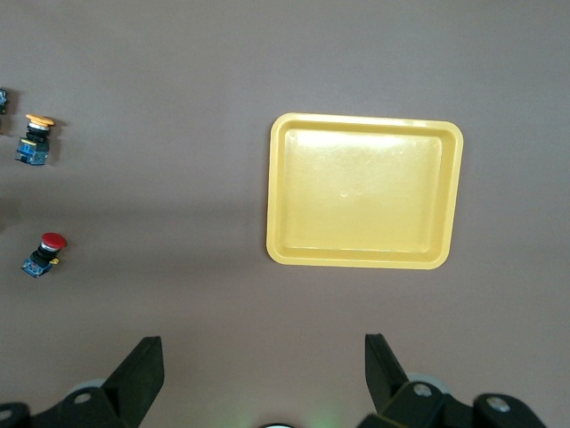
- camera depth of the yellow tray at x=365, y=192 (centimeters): 63
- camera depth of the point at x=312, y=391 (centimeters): 70
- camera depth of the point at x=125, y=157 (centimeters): 60
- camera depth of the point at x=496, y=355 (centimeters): 69
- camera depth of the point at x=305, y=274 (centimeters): 65
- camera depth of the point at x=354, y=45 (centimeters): 58
